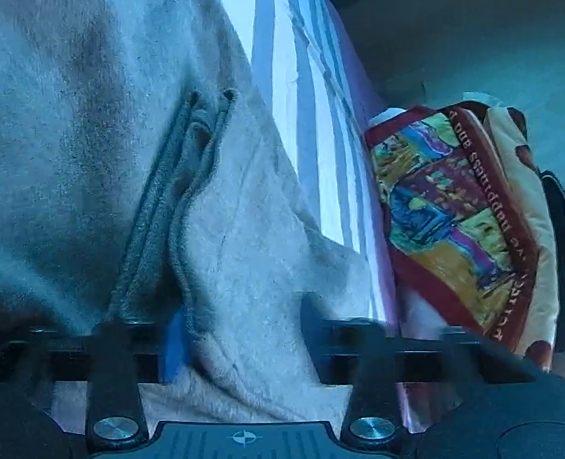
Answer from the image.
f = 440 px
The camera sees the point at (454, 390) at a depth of 75 millimeters.
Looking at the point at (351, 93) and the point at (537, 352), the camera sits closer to the point at (537, 352).
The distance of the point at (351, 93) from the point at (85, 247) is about 901 millimeters.
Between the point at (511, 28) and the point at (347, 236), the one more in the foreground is the point at (347, 236).
